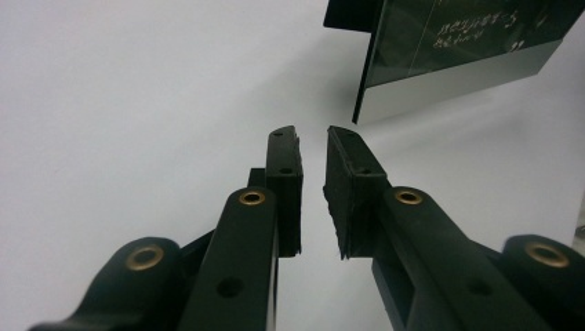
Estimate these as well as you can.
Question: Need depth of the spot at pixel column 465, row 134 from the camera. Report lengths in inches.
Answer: 9.2 in, roughly.

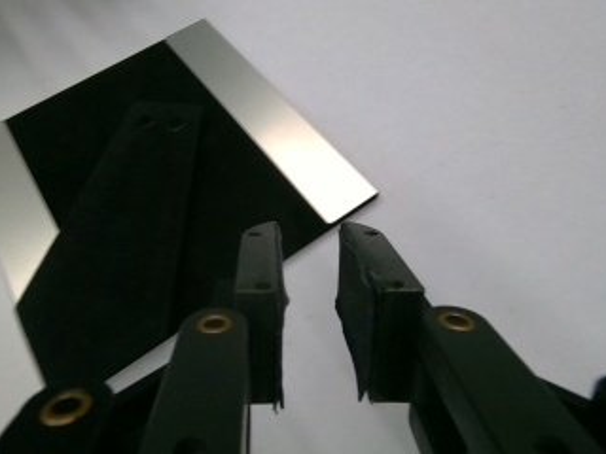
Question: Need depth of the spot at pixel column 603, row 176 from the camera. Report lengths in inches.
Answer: 7.8 in, roughly.

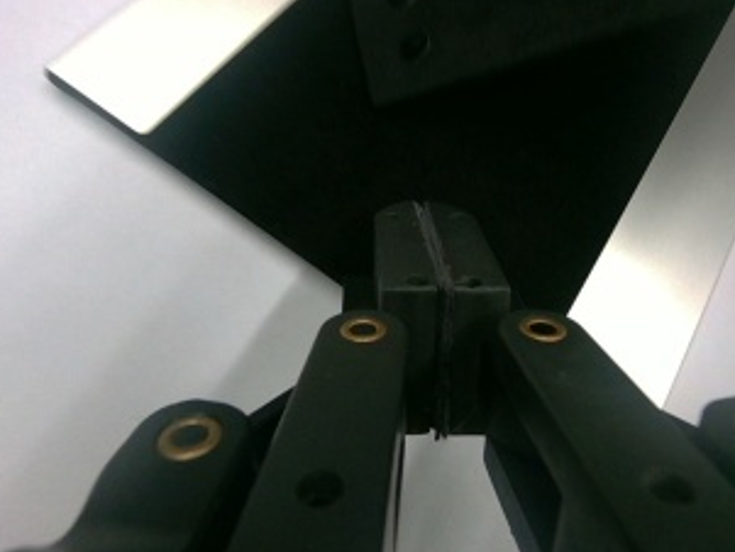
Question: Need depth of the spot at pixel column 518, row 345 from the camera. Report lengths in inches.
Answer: 2.8 in, roughly.

